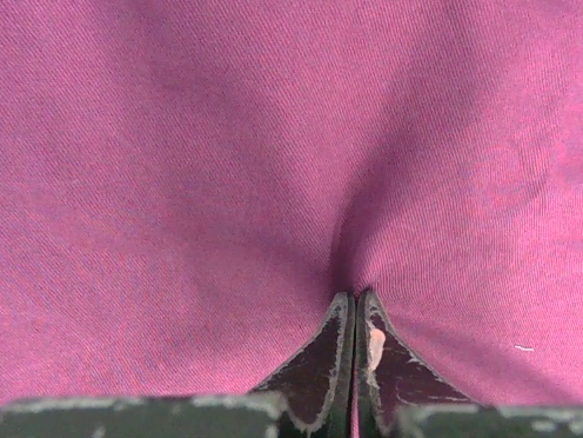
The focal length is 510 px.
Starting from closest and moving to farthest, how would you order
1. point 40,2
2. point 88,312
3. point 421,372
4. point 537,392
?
point 421,372
point 40,2
point 88,312
point 537,392

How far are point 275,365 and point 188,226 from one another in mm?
50

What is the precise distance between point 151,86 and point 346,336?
0.075 meters

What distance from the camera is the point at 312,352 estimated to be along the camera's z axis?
96 mm

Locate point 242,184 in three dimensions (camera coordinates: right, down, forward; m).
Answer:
(-0.012, -0.009, 0.136)

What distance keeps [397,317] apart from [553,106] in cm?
7.5

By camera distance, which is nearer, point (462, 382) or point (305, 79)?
point (305, 79)

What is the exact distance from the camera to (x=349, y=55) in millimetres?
128

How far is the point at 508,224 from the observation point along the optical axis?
141 millimetres

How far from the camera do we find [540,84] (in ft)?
0.427

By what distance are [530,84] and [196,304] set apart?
11.0cm

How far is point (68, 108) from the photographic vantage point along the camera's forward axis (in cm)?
12.8

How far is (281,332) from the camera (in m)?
0.151

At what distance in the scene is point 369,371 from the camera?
8.5 centimetres

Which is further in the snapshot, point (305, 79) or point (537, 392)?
point (537, 392)

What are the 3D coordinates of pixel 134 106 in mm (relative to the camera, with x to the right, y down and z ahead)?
(-37, -27, 129)

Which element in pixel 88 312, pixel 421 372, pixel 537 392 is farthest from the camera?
pixel 537 392

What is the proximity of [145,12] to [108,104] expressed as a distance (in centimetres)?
2.3

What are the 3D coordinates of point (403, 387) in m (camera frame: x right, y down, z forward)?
(0.017, 0.026, 0.076)

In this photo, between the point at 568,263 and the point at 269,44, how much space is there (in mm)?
110

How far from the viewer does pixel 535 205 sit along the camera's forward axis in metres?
0.140

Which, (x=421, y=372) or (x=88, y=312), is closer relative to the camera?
(x=421, y=372)

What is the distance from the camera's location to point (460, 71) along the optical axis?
129 mm
